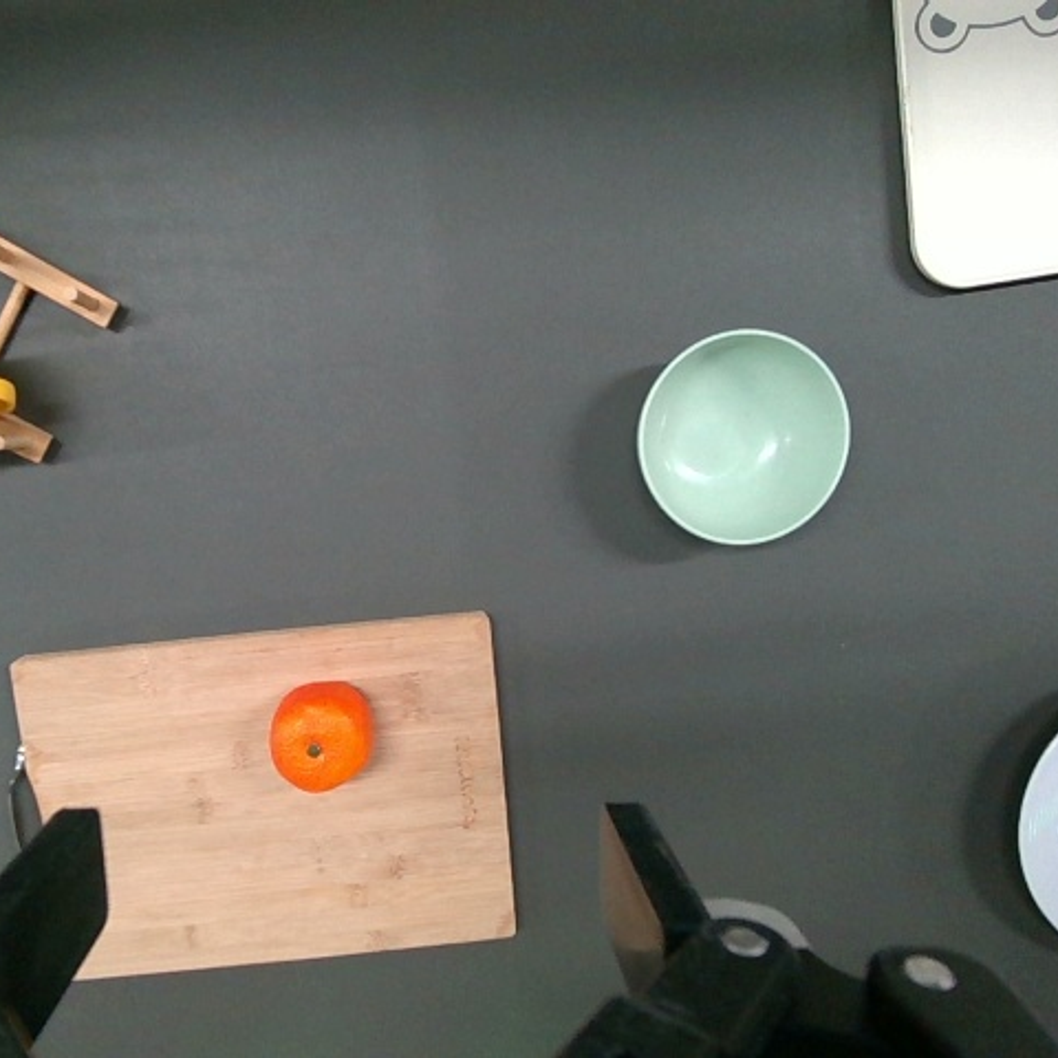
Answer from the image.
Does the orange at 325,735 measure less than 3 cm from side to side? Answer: No.
